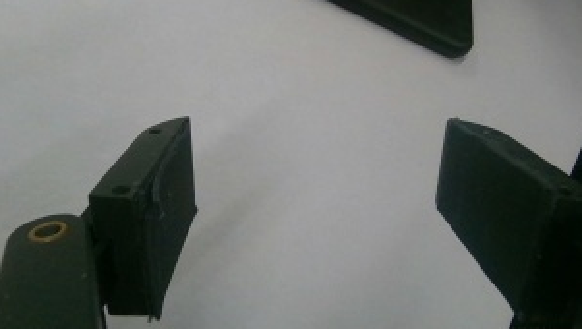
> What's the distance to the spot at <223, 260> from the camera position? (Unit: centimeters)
I'd estimate 14.7 cm.
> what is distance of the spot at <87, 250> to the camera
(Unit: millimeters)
63 mm or so.
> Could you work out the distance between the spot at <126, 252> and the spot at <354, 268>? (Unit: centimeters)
It's about 11.0 cm.
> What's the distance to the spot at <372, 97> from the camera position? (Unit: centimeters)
It's about 20.5 cm away.
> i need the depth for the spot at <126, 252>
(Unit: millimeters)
70 mm, roughly.
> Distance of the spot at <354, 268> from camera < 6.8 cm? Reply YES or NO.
NO.
